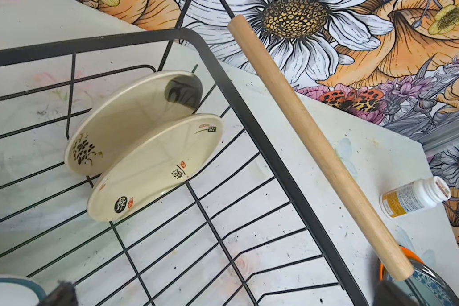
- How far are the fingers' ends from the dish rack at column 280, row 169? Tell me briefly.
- The distance separating the dish rack at column 280, row 169 from the fingertips is 196 mm.
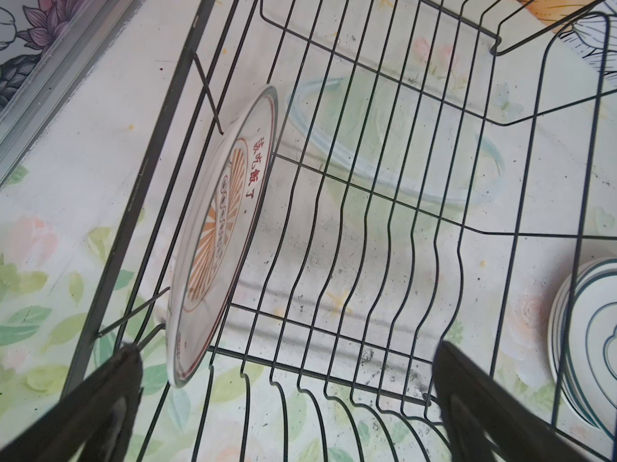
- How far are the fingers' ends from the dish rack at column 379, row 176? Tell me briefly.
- The distance separating the dish rack at column 379, row 176 from the fingertips is 253 mm.
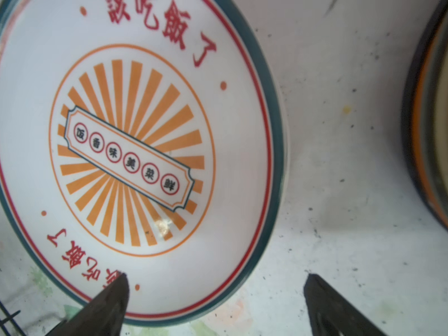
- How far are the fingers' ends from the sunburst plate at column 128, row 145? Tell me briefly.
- The distance separating the sunburst plate at column 128, row 145 from the fingertips is 88 mm.
